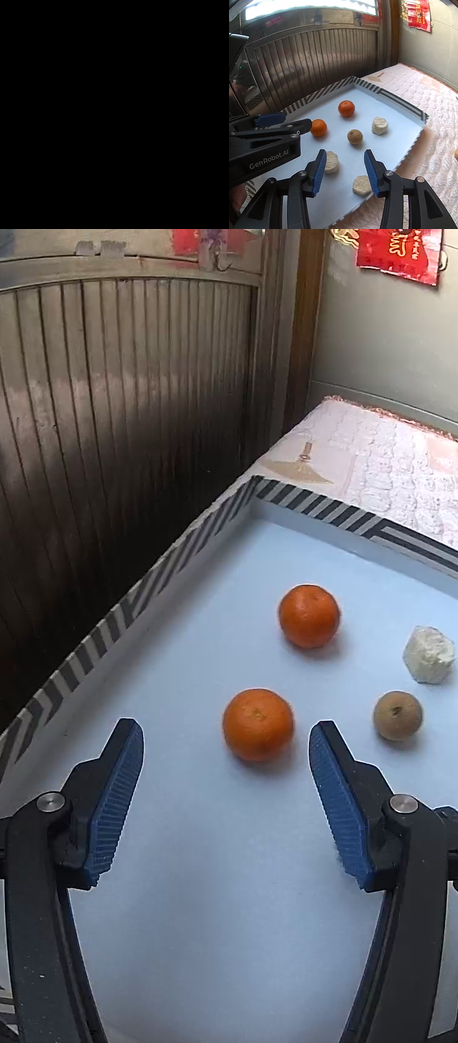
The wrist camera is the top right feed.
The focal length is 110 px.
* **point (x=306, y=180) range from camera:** 0.068 m.
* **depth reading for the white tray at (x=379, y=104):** 0.251 m.
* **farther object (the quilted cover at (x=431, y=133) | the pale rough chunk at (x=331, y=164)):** The quilted cover.
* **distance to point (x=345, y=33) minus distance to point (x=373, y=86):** 0.104 m.
